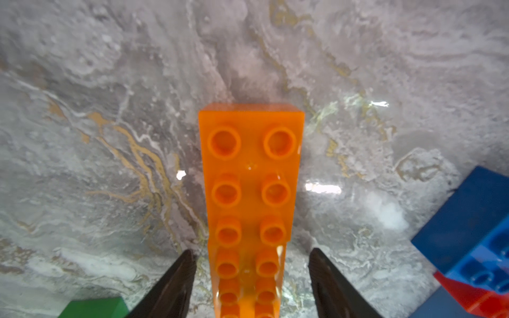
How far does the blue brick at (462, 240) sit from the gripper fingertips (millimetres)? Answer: 97mm
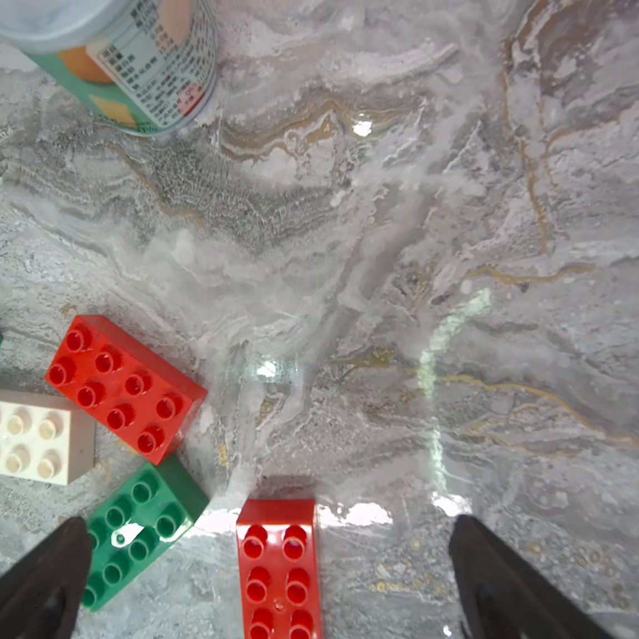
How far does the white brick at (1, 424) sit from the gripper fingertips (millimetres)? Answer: 143mm
